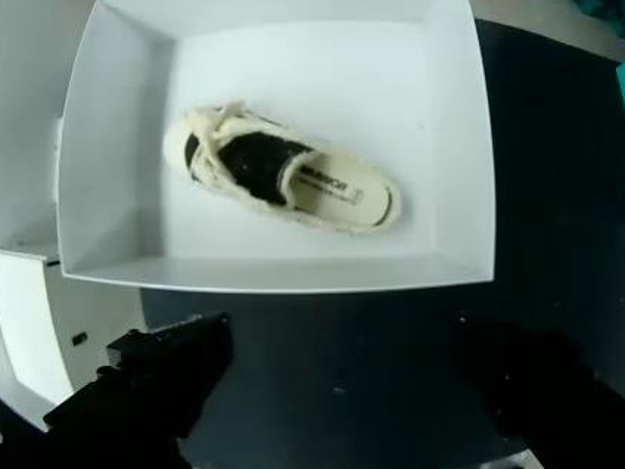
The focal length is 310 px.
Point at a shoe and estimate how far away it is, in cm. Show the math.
Pixel: (242, 157)
Opposite edges: (264, 213), (301, 134)
Span in pixels = √((301 - 264)² + (213 - 134)²) = 87 px
Physical span ≈ 7.9 cm
Distance from the camera = focal length × physical span / span in pixels = 310 × 7.9 / 87 = 28.1 cm
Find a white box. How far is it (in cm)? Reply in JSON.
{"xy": [344, 40], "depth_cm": 33.9}
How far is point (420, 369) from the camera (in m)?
0.347
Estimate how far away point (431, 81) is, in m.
0.326
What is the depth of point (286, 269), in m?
0.290
